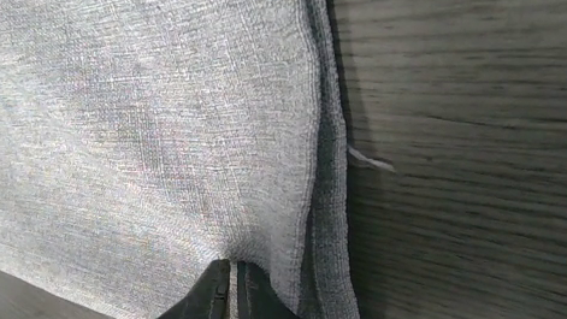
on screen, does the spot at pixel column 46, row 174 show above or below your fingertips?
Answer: The spot at pixel column 46, row 174 appears above the fingertips in the image.
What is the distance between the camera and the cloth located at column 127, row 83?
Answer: In camera coordinates, the cloth has a depth of 6 inches.
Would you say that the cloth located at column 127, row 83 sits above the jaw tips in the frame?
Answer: Yes.
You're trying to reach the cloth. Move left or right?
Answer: Compared with the jaws, the cloth is off to the left.
